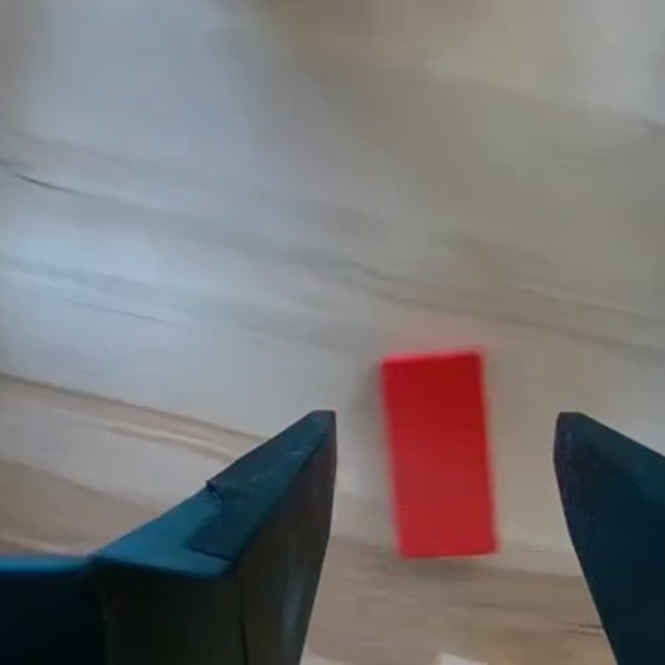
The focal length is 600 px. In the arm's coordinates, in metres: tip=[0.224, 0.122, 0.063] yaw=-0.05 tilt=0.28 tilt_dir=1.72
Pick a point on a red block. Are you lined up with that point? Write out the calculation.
Red block: pixel (431, 385)
Going straight down, the gripper lands at: (449, 381)
Gap right in the picture ≈ -0.005 m
Gap up in the picture ≈ -0.001 m
Picture right, in the arm's axes = (cos(yaw), sin(yaw)) = (cos(-0.05), sin(-0.05)) = (0.999, -0.050)
Picture up, in the arm's axes = (-sin(yaw), cos(yaw)) = (0.050, 0.999)
Move = gap right × picture right + gap up × picture up = -0.005 × (0.999, -0.050) + (-0.001) × (0.050, 0.999) = (-0.005, -0.001) m
Goal = tip + move = (0.224, 0.122) + (-0.005, -0.001) = (0.219, 0.121) m
Distance to move = √((-0.005)² + (-0.001)²) = 0.005 m
Lined up (within 0.02 m)? 0.005 < 0.02, so yes
